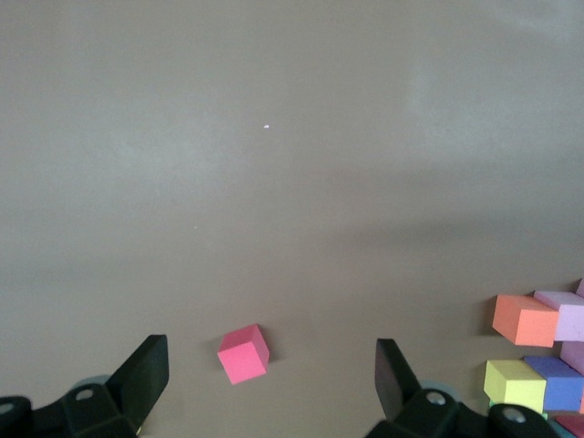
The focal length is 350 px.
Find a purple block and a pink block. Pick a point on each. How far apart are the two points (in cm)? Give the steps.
Purple block: at (564, 387), depth ≈ 56.1 cm
Pink block: at (244, 353), depth ≈ 55.1 cm
Offset in the image plane ≈ 51.3 cm
Depth offset = 56.1 − 55.1 = 1.0 cm
Straight-line distance = √(offset in the image plane² + depth offset²) = √(51.3² + 1.0²) = 51.3 cm
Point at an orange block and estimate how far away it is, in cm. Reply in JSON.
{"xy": [526, 321], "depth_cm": 53.8}
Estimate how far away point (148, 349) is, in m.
0.135
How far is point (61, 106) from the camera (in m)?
0.545
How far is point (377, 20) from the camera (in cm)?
52.6
